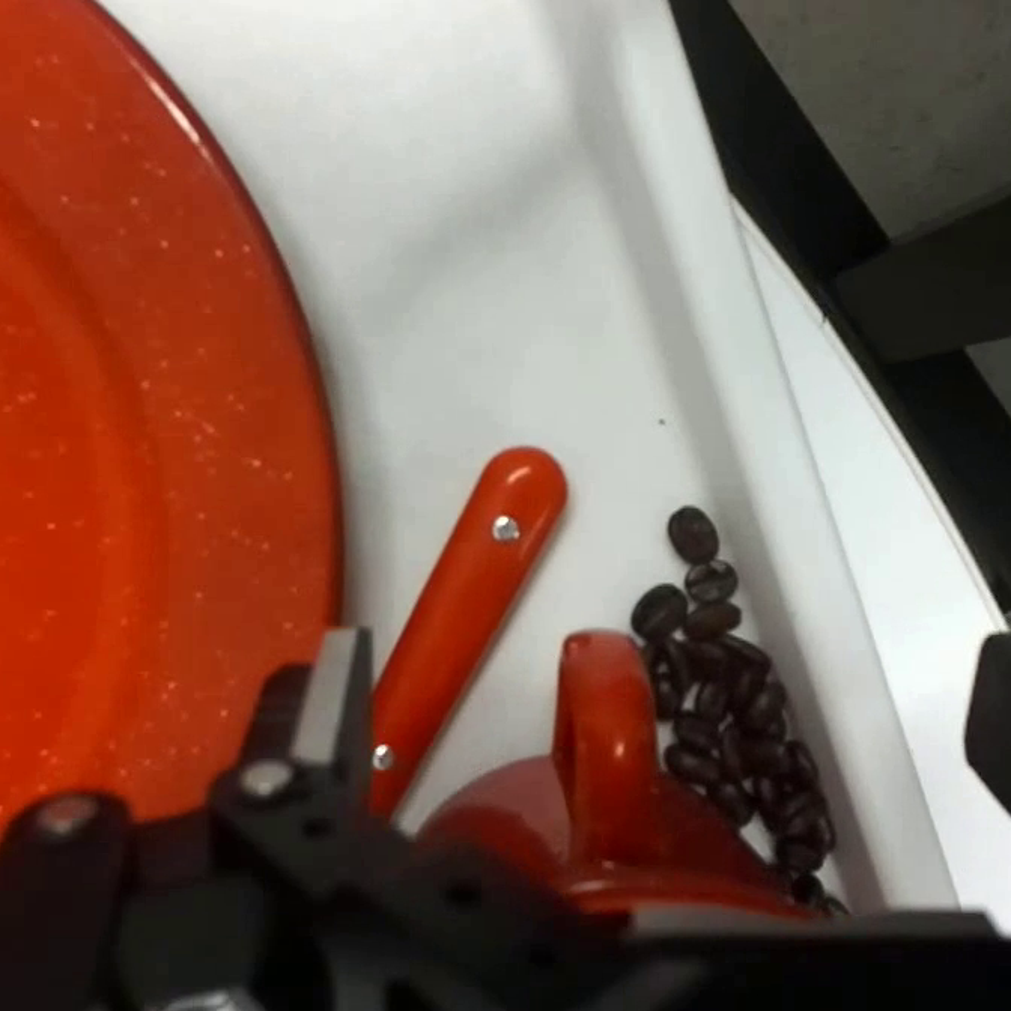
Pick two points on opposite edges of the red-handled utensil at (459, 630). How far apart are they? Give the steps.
True size ~ 1.7 cm
Edge pixels: (414, 608), (491, 647)
Size in the image = sqrt((491 - 414)**2 + (647 - 608)**2) = 86 px
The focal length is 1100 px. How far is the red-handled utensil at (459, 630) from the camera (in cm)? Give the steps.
Distance from the camera = focal length * true size / size in the image = 1100 * 1.7 / 86 = 21.7 cm
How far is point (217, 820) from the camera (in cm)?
11.1
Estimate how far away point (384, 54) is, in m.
0.218
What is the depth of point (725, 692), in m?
0.218
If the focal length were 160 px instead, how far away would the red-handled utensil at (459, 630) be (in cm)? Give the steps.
Distance from the camera = focal length * true size / size in the image = 160 * 1.7 / 86 = 3.2 cm
